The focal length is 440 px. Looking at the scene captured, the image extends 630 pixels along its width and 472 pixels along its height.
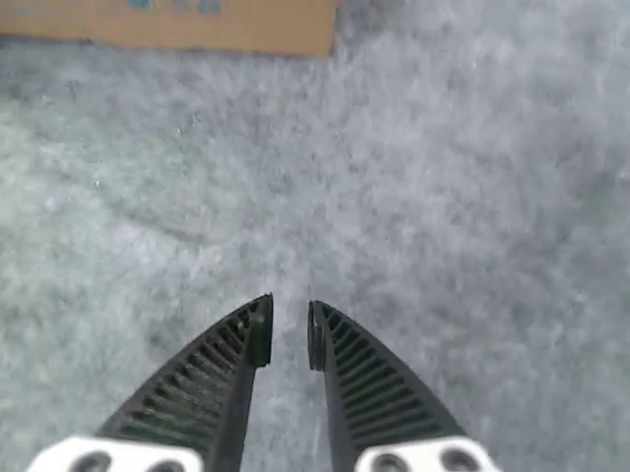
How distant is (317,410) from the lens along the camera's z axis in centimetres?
14.6

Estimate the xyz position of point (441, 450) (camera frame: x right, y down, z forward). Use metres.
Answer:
(0.020, 0.036, 0.076)

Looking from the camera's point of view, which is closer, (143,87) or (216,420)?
(216,420)

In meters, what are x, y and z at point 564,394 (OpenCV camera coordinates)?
(0.081, 0.053, 0.150)

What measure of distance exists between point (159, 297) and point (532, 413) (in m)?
0.131

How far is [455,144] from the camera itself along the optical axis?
170mm

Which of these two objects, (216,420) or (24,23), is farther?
(24,23)

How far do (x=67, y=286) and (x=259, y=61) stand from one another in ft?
0.358

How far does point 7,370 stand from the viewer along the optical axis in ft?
0.481

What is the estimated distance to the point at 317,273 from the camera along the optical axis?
0.157 m

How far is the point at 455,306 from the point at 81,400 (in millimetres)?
129

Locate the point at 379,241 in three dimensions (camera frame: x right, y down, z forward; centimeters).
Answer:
(2.0, 0.2, 16.0)

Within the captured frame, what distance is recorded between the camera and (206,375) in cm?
9.8

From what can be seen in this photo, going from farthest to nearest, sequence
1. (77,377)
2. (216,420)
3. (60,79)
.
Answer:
1. (60,79)
2. (77,377)
3. (216,420)

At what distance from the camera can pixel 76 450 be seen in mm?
72

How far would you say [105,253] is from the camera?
6.15 inches

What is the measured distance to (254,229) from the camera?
16.0 cm

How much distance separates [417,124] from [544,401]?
10.8 cm

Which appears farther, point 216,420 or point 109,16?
point 109,16

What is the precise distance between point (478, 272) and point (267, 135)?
93mm

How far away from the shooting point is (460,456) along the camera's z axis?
0.247 ft

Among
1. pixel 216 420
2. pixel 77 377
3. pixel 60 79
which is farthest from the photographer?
pixel 60 79

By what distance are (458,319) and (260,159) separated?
92 millimetres
